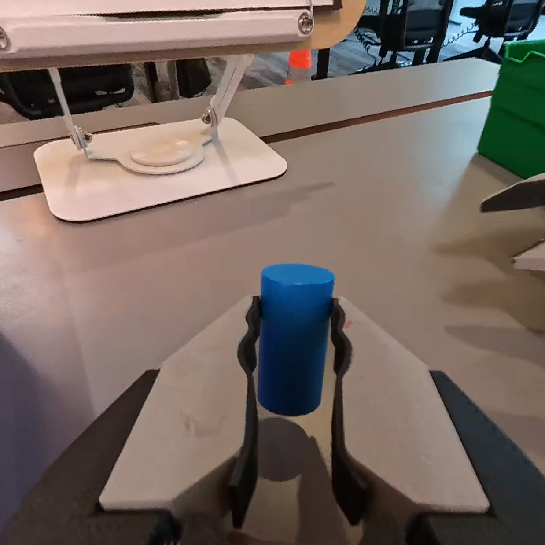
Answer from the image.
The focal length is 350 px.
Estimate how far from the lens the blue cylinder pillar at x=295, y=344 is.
Looking through the camera, the blue cylinder pillar at x=295, y=344 is about 0.136 metres away.
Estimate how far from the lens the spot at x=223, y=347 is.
Looking through the camera, the spot at x=223, y=347 is about 0.100 metres away.
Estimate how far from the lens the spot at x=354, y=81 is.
Looking through the camera, the spot at x=354, y=81 is about 0.640 metres away.
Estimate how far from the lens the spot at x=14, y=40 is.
Looking through the camera, the spot at x=14, y=40 is about 0.222 metres away.
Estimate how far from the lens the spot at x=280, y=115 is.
Looking through the camera, the spot at x=280, y=115 is about 0.518 metres away.
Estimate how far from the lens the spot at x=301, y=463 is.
Looking through the camera, the spot at x=301, y=463 is about 0.162 metres away.
